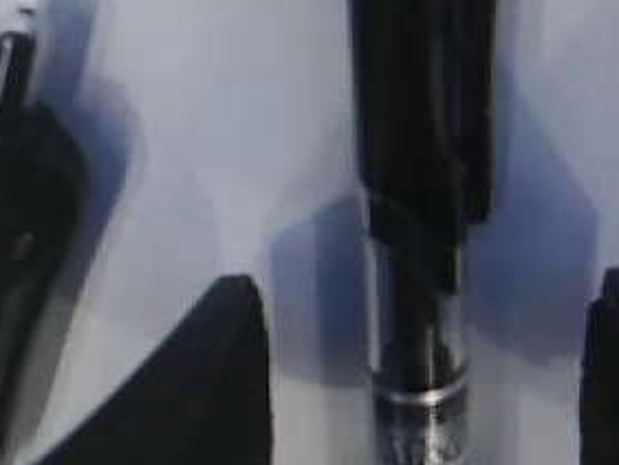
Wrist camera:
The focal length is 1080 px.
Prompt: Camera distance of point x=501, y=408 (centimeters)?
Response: Its depth is about 13.4 cm.

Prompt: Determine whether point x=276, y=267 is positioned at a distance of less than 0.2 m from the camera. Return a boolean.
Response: True

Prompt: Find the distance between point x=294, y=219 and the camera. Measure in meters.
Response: 0.124 m.

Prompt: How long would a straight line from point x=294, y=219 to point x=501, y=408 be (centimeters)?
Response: roughly 3.5 cm

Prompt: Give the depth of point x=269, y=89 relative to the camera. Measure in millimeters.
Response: Maybe 117 mm.

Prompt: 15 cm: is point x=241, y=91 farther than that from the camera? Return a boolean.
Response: False

